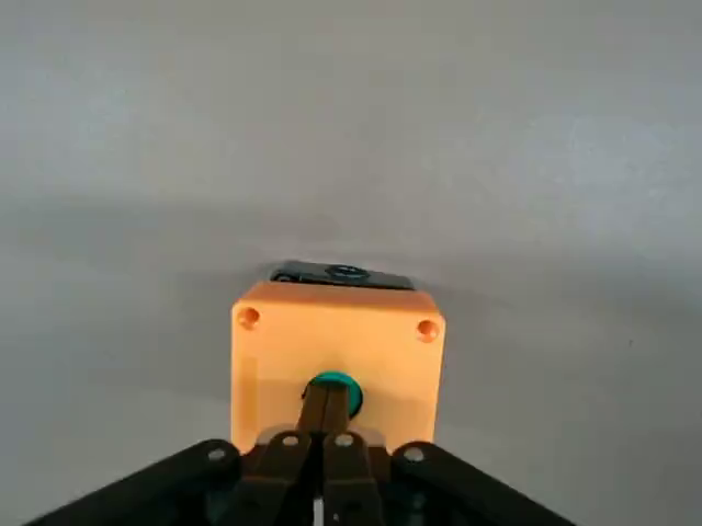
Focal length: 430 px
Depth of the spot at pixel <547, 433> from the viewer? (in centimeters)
Approx. 24.3 cm.
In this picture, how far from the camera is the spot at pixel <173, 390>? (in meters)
Approx. 0.242 m.
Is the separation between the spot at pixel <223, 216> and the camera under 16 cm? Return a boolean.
False
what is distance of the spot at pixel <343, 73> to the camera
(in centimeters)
Approx. 21.2 cm.
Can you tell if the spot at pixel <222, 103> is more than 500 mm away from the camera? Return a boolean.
False
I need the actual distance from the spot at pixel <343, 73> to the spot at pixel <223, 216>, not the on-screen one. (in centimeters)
Approx. 9.6 cm.
